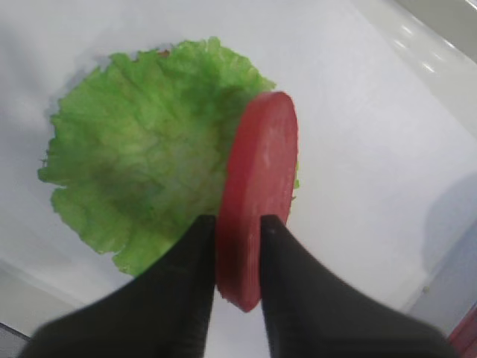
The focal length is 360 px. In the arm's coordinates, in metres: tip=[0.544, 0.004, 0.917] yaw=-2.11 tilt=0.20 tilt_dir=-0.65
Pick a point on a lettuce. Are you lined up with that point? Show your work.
Lettuce: pixel (141, 143)
Going straight down, the gripper lands at: (239, 242)
Error right in the image ≈ -0.044 m
Error up in the image ≈ 0.027 m
Image right, in the arm's axes = (cos(yaw), sin(yaw)) = (cos(-2.11), sin(-2.11)) = (-0.513, -0.858)
Image up, in the arm's axes = (-sin(yaw), cos(yaw)) = (0.858, -0.513)
Move = error right * image right + error up * image up = -0.044 * (-0.513, -0.858) + 0.027 * (0.858, -0.513) = (0.046, 0.024) m
Goal = tip + move = (0.544, 0.004) + (0.046, 0.024) = (0.590, 0.028) m
Length of the move = sqrt(0.046^2 + 0.024^2) = 0.052 m
Lined up (within 0.02 m)? 0.052 >= 0.02, so no
